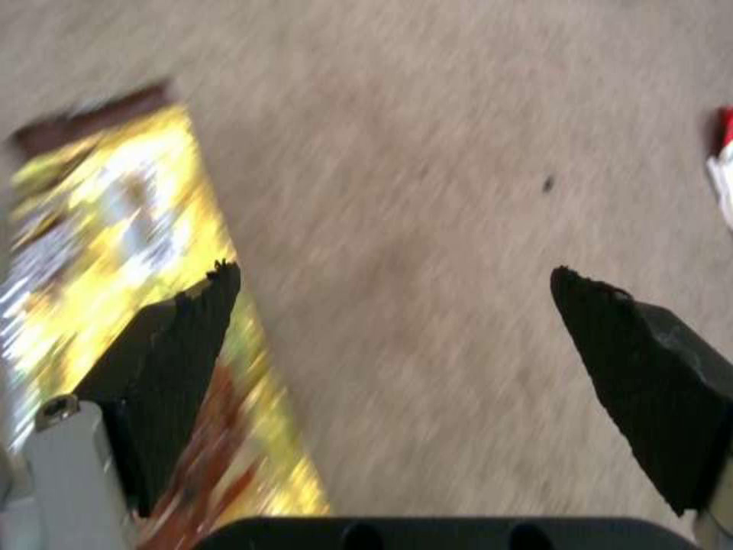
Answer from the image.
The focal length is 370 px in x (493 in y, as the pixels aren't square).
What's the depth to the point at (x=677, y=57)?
roughly 46.5 centimetres
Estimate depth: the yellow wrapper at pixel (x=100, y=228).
roughly 12.1 centimetres
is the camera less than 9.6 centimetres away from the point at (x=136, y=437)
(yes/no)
yes
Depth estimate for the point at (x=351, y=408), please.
roughly 16.3 centimetres
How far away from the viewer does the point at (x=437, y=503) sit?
roughly 17.1 centimetres
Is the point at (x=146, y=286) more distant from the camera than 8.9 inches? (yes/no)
no
